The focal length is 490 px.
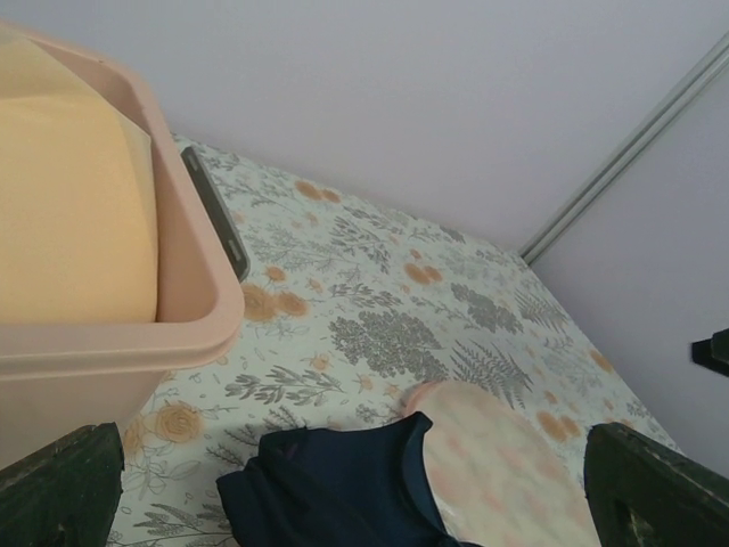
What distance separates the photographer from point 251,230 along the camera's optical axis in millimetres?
504

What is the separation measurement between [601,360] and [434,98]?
491 millimetres

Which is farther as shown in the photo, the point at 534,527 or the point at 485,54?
the point at 485,54

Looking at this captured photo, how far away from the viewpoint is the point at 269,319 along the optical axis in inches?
16.53

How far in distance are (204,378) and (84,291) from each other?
16.4cm

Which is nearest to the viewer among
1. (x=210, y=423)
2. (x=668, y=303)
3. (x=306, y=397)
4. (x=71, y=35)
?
(x=210, y=423)

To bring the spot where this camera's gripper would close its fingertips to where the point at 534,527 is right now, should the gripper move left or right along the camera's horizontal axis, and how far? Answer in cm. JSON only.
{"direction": "right", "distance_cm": 14.5}

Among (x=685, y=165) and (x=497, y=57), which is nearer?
(x=497, y=57)

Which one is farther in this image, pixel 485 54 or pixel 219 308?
pixel 485 54

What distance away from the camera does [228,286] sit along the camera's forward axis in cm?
19.2

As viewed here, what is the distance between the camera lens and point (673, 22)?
29.07 inches

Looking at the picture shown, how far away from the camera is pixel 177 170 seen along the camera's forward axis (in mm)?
232

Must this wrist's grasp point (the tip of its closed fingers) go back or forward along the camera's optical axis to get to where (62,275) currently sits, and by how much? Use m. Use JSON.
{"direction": "forward", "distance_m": 0.085}

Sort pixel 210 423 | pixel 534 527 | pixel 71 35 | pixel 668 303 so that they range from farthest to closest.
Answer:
pixel 668 303 > pixel 71 35 > pixel 534 527 > pixel 210 423

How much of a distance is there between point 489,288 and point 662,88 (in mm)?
451

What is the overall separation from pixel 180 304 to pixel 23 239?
0.061m

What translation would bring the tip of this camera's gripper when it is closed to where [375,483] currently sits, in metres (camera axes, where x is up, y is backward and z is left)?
(-0.092, -0.202, -0.009)

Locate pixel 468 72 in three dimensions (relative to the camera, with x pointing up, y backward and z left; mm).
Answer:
(271, -668, -140)

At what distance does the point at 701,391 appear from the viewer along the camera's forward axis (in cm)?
74.6

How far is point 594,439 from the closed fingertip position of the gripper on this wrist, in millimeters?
45

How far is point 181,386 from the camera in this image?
1.052 feet

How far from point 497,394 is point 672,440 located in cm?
37.1

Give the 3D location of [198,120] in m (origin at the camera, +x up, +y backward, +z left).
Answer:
(0.181, -0.574, 0.197)

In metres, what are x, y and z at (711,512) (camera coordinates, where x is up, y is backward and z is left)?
(-0.030, -0.064, -0.044)

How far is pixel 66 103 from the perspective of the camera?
7.25 inches

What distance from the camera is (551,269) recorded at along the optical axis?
971 mm

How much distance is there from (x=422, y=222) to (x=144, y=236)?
2.073 ft
